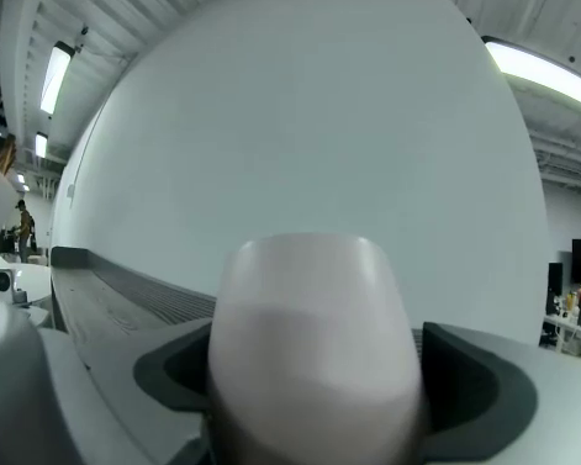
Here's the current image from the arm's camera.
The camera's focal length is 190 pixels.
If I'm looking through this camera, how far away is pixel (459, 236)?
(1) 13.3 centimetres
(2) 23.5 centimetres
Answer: (1)
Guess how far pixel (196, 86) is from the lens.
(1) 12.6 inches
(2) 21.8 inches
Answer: (1)
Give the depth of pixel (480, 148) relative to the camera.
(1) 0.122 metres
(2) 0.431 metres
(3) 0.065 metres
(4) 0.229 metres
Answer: (1)
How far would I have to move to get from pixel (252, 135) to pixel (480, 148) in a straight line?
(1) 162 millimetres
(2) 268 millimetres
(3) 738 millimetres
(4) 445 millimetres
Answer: (2)
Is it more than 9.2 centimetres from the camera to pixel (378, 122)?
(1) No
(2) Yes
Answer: (2)
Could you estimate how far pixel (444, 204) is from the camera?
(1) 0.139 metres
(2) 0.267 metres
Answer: (1)
